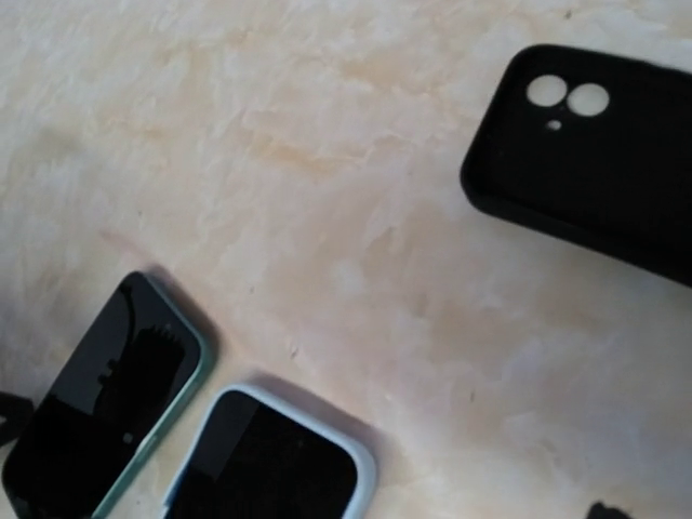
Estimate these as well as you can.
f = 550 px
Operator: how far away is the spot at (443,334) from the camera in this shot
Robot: around 20.0 cm
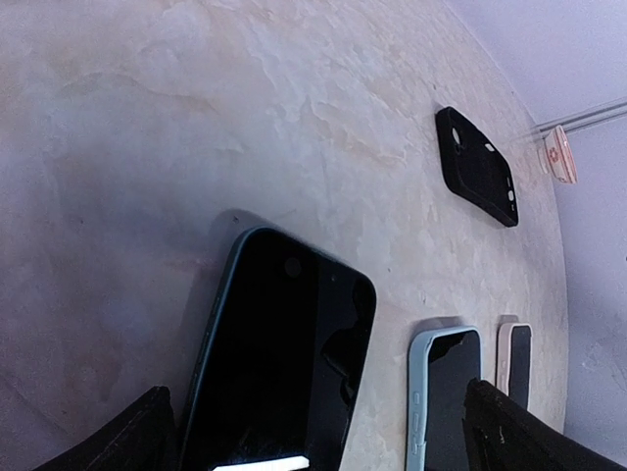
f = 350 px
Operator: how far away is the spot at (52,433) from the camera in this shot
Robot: around 7.0 cm
